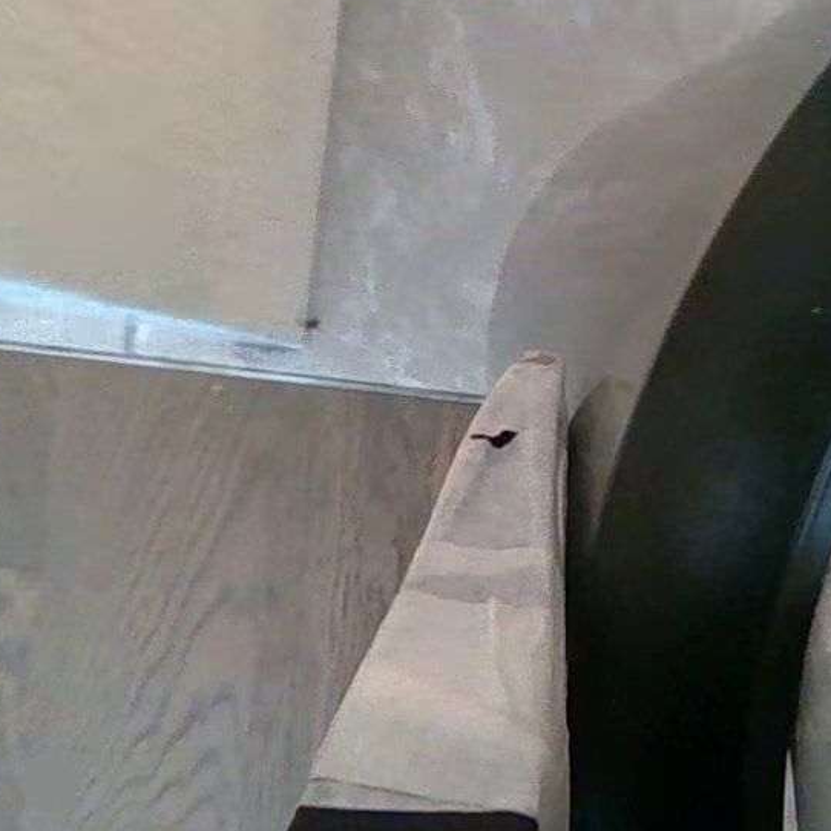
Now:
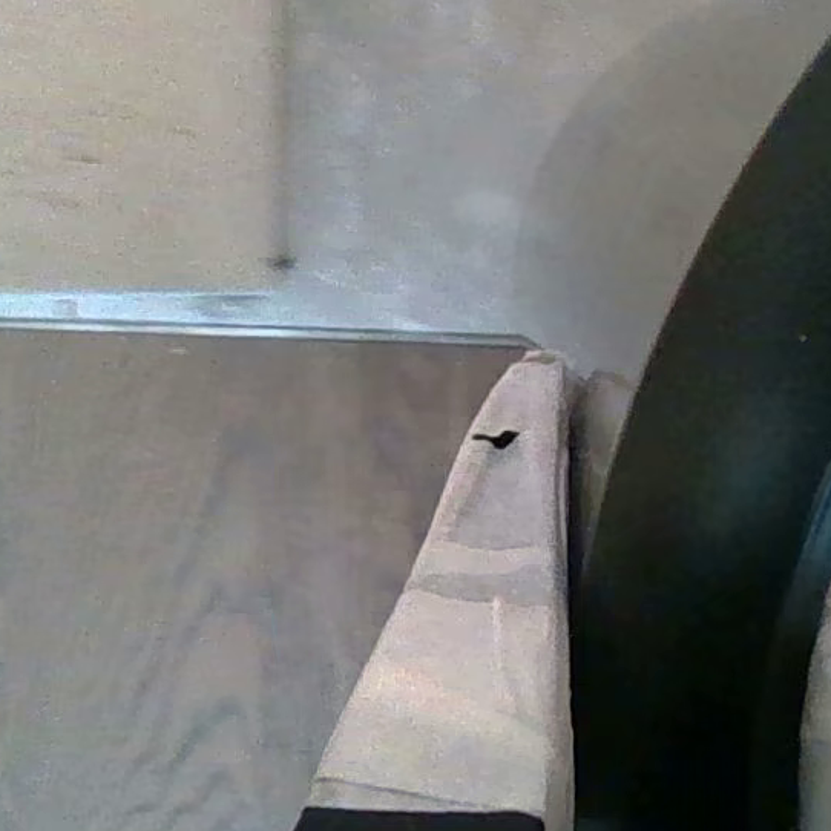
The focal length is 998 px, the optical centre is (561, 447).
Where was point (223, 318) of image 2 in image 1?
[256, 364]
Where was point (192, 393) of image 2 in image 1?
[223, 423]
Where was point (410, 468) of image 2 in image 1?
[398, 500]
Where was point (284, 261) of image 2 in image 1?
[311, 322]
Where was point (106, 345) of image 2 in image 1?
[155, 378]
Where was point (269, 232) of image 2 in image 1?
[301, 296]
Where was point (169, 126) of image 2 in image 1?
[229, 207]
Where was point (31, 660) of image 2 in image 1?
[57, 641]
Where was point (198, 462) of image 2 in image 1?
[222, 481]
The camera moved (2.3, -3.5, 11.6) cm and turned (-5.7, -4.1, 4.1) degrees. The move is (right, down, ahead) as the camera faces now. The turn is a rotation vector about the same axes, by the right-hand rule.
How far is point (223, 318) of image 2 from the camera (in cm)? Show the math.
Match in image 1: (256, 364)
Lens distortion: small
Without the rotation = (256, 364) rotated by (5.7, 4.1, -4.1) degrees = (321, 285)
Disparity in x = 321 - 223 = 98 px
Pixels from centre = 321 - 561 = -240 px
Depth = (focal length · move right - pixels from centre · move ahead) / disparity = (998 · 2.3 - (-240) · 11.6) / 98 = (2295.4 - (-2784)) / 98 = 5079.4 / 98 = 51.8 cm
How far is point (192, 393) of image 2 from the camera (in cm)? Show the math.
Match in image 1: (223, 423)
Lens distortion: small
Without the rotation = (223, 423) rotated by (5.7, 4.1, -4.1) degrees = (295, 346)
Disparity in x = 295 - 192 = 103 px
Pixels from centre = 295 - 561 = -266 px
Depth = (focal length · move right - pixels from centre · move ahead) / disparity = (998 · 2.3 - (-266) · 11.6) / 103 = (2295.4 - (-3085.6)) / 103 = 5381 / 103 = 52.2 cm
